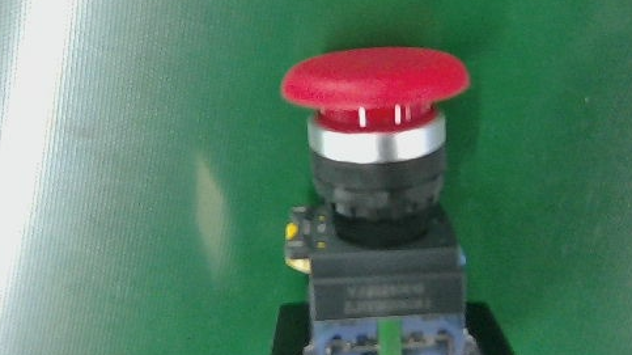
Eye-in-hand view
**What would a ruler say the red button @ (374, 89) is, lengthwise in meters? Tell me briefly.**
Approximately 0.040 m.

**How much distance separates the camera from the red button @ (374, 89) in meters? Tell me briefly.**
Approximately 0.124 m.

